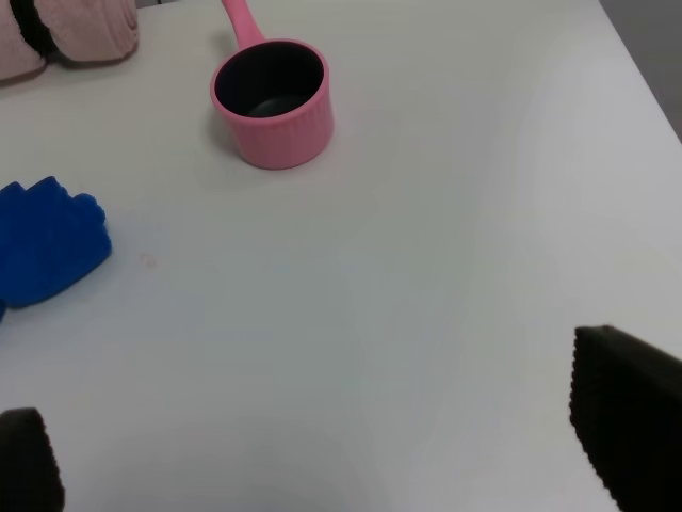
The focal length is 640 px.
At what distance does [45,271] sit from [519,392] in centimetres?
28.6

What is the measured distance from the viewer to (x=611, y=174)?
431mm

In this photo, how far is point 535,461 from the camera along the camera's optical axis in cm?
31.5

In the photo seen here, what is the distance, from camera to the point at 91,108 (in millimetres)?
524

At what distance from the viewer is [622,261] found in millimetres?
385

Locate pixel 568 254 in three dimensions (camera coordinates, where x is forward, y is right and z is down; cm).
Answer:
(39.2, 13.9, -0.4)

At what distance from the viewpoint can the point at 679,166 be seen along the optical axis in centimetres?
43.0

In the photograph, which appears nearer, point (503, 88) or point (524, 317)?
point (524, 317)

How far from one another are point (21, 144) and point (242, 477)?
332 millimetres

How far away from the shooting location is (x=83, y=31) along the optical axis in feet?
1.690

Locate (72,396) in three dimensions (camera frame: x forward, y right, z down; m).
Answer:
(0.358, -0.147, 0.075)

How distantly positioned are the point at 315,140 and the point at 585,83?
0.213 metres

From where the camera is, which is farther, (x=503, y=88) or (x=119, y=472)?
(x=503, y=88)

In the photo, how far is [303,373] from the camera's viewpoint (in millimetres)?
355

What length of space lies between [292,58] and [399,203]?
0.135 metres

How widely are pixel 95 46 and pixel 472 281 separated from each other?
365mm

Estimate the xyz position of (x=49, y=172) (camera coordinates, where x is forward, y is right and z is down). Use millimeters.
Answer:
(478, -213, -65)

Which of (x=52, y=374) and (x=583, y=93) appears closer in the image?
(x=52, y=374)

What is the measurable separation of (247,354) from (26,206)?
0.164 m

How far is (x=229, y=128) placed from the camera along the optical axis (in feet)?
1.475

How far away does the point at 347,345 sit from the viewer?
1.195ft
